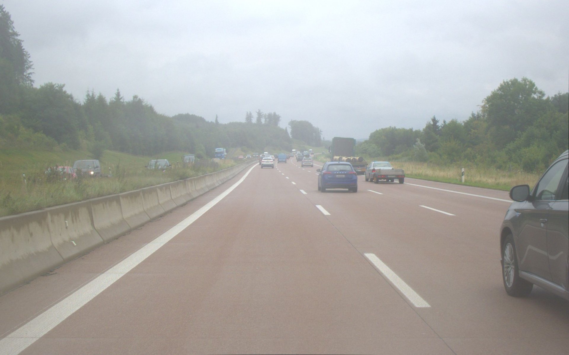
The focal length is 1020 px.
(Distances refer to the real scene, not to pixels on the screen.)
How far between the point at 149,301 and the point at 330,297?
201 cm

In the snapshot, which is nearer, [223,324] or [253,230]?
[223,324]

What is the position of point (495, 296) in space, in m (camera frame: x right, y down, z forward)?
(2.42, 1.39, 11.57)

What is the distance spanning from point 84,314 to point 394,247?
8.81m

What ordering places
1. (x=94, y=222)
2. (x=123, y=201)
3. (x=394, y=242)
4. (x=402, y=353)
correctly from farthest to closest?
(x=123, y=201)
(x=394, y=242)
(x=94, y=222)
(x=402, y=353)

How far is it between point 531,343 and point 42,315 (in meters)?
4.66

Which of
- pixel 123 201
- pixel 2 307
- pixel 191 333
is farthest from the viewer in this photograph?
pixel 123 201

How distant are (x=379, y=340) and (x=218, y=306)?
242 cm

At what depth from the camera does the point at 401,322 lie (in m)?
9.67

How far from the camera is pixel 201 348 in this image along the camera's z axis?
8.34 m

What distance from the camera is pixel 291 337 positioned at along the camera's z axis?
28.9 feet

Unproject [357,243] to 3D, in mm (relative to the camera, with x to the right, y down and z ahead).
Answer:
(1379, 1269, 18687)

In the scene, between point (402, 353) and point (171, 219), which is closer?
point (402, 353)

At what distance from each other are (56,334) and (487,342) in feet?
12.4

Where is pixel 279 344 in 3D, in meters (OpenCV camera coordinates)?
(-0.03, 1.41, 8.48)

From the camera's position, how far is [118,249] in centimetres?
1740

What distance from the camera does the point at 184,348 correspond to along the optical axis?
8230mm

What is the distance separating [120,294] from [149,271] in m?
2.28

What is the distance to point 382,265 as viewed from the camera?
14881mm

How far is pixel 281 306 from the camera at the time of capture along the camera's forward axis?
34.8ft

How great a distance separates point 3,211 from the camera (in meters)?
12.8

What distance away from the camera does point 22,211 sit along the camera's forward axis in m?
13.4

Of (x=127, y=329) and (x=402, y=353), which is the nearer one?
(x=402, y=353)
